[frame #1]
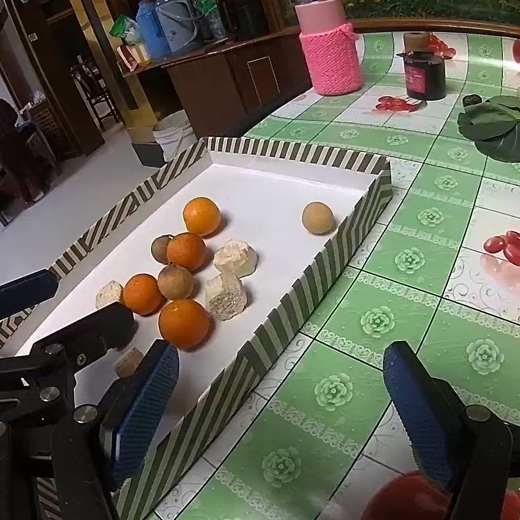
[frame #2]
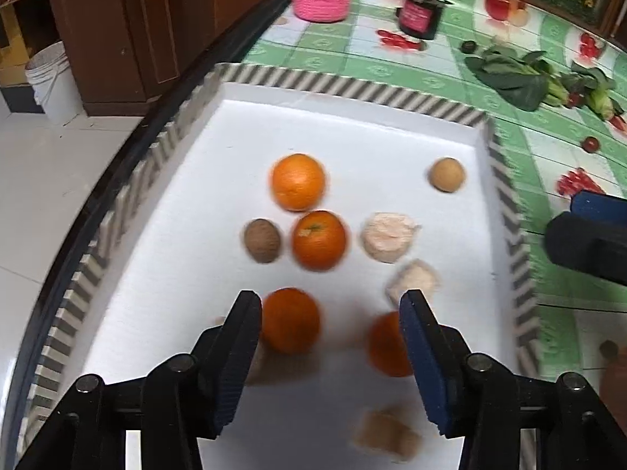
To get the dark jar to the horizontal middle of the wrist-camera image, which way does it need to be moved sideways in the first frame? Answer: left
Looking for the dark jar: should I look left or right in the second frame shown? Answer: right
